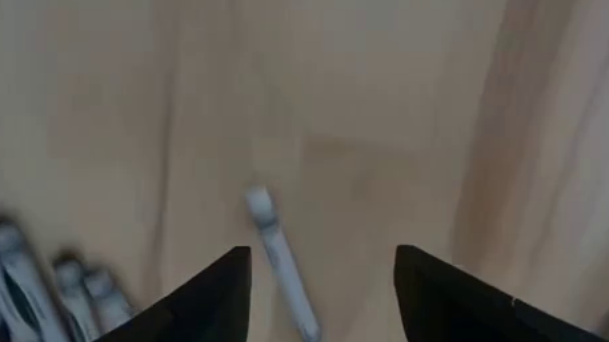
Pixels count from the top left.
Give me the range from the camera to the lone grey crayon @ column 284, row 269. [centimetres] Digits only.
17.4
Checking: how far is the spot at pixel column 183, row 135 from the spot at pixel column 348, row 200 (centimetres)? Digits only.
6.7
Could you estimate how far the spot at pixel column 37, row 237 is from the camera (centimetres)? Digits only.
14.9
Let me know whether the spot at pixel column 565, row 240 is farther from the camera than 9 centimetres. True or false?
True.
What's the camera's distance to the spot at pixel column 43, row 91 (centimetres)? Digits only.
13.5
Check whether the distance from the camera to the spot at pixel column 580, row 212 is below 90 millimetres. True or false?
False.
